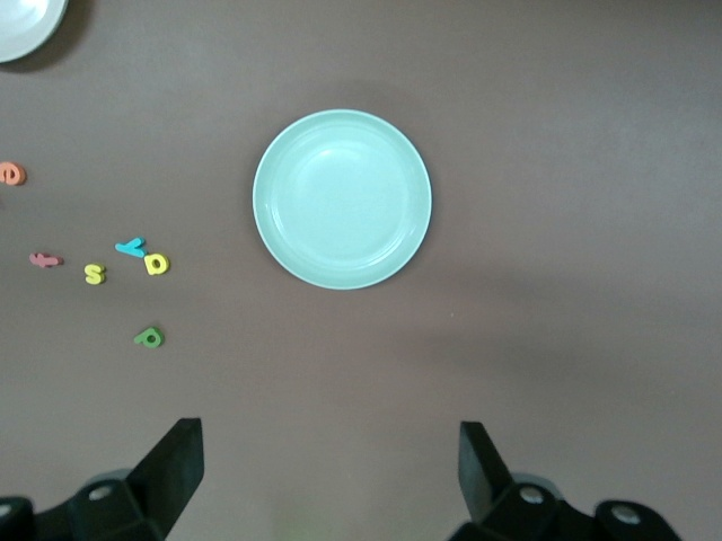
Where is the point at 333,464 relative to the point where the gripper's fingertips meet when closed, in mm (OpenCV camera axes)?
(-32, 208, 440)

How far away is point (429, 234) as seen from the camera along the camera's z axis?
1.703 ft

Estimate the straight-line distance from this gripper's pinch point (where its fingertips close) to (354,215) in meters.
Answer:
0.368

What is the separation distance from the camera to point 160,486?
118mm

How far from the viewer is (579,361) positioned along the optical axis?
55.9 centimetres

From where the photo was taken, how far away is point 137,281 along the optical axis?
0.538 metres

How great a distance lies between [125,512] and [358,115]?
16.98 inches

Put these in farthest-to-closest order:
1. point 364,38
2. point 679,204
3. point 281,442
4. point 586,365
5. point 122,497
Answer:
point 281,442 → point 586,365 → point 679,204 → point 364,38 → point 122,497

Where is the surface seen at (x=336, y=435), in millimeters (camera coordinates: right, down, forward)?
(-37, 222, 592)

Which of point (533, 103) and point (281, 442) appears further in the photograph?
point (281, 442)

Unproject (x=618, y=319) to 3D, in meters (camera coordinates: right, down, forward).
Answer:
(0.320, 0.059, 0.544)

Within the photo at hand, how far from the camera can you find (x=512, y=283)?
1.750ft

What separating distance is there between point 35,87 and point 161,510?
0.549m

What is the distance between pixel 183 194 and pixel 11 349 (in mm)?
317

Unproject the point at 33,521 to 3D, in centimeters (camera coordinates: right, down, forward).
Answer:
(-7.8, 5.9, 10.2)

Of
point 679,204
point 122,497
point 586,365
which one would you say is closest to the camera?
point 122,497

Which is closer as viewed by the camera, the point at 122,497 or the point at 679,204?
the point at 122,497

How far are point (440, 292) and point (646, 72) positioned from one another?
33.1cm

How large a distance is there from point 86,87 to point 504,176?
0.481 metres

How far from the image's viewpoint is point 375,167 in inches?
19.46

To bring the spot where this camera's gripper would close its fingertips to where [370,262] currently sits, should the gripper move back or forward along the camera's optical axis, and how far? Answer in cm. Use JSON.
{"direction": "forward", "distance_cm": 35.5}

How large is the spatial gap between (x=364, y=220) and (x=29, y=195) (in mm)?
398

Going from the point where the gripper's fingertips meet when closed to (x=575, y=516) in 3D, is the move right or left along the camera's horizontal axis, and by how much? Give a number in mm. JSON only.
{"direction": "right", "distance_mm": 62}

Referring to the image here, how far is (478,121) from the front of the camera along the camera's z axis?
487mm

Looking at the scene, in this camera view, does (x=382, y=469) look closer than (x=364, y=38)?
No

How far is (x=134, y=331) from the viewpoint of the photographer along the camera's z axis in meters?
0.556

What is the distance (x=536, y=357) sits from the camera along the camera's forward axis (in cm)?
55.8
